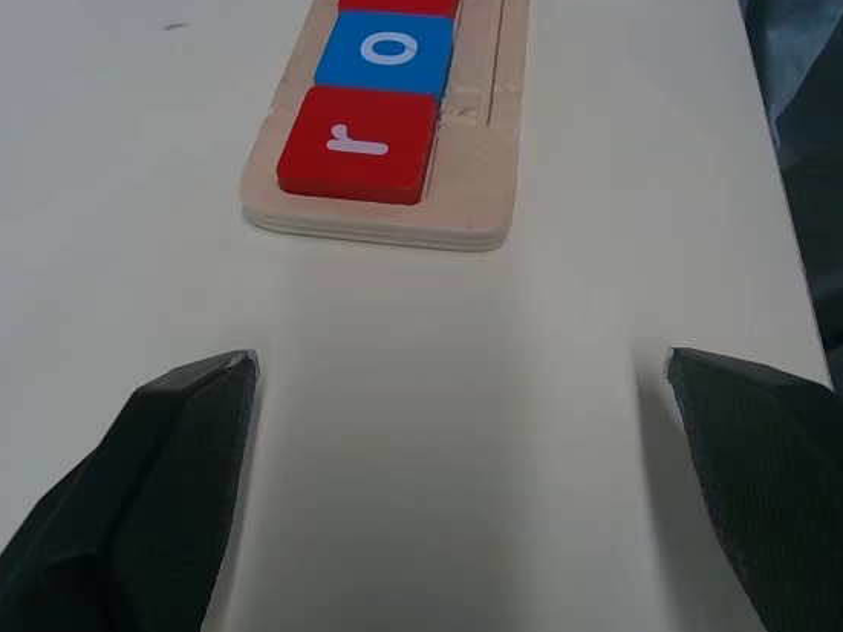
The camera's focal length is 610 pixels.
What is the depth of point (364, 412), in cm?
11.0
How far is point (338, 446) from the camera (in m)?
0.107
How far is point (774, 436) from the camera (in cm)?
7.4
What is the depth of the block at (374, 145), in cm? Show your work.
Physical span ~ 3.2 cm
Opposite edges: (288, 137), (431, 151)
Span in the image = sqrt((431 - 288)**2 + (151 - 137)**2) = 144 px
Distance from the camera = focal length * physical span / span in the image = 610 * 3.2 / 144 = 13.6 cm
